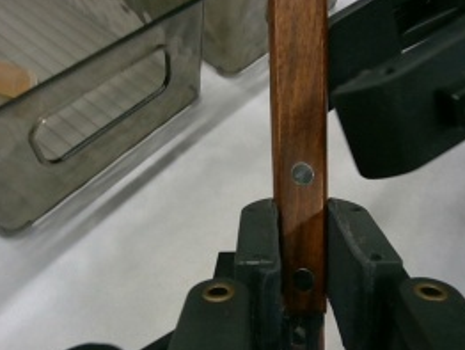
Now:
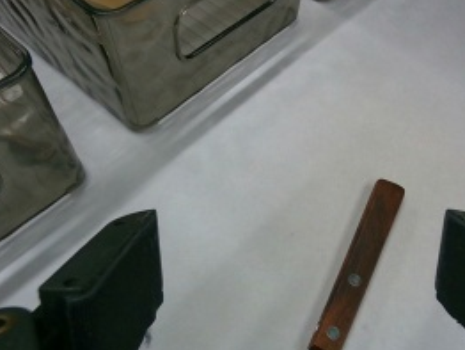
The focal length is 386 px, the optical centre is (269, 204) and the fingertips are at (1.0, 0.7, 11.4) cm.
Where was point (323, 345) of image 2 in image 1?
out of view
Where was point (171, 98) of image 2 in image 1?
[42, 201]
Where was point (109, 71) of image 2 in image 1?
out of view
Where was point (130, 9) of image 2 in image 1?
out of view
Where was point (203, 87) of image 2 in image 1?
[88, 180]
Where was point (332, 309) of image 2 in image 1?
out of view
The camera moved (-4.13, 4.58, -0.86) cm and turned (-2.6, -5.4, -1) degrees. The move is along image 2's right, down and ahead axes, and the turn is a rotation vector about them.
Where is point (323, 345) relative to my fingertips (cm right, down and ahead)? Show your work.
Match in image 1: out of view, so can't triangulate
Estimated depth ≈ 16.5 cm
Right of the camera = (x − centre x) × depth ÷ focal length = (323 − 269) × 16.5 ÷ 386 = 2.3 cm
Down from the camera = (y − centre y) × depth ÷ focal length = (345 − 204) × 16.5 ÷ 386 = 6.0 cm
From the fingertips = (right, down, depth) − fingertips = (2.3, 6.0, 16.5) − (1.0, 0.7, 11.4) = (1.3, 5.3, 5.1) cm
Between the fingers? no
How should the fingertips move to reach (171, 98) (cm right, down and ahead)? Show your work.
Match in image 1: (42, 201)
Lens distortion: small
Corrected for the turn = (42, 201) rotated by (2.6, 5.4, 1) degrees = (88, 181)
Parallax in x = 88 − 171 = -83 px
Pixels from centre = 88 − 269 = -181 px
Depth = (focal length × move right − pixels from centre × move ahead) ÷ parallax = (386 × (-4.13) − (-181) × (-0.86)) ÷ (-83) = (-1594.18 − 155.66) ÷ (-83) = -1749.84 ÷ (-83) = 21.1 cm
Right of the camera = (x − centre x) × depth ÷ focal length = (171 − 269) × 21.1 ÷ 386 = -5.4 cm
Down from the camera = (y − centre y) × depth ÷ focal length = (98 − 204) × 21.1 ÷ 386 = -5.8 cm
From the fingertips = (right, down, depth) − fingertips = (-5.4, -5.8, 21.1) − (1.0, 0.7, 11.4) = (-6.4, -6.5, 9.7) cm
Between the fingers? no
